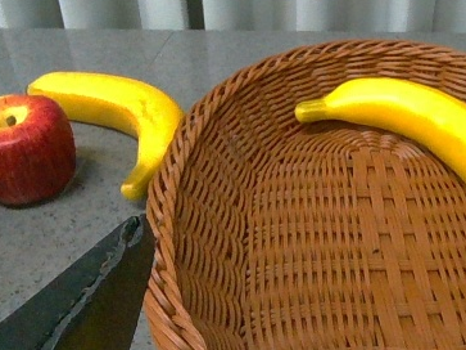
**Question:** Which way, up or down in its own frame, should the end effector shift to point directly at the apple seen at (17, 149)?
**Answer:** down

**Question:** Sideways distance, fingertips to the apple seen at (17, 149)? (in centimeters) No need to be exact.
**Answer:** left by 19 cm

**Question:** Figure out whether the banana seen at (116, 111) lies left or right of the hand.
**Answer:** left

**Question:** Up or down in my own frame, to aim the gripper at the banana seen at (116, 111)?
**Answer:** down

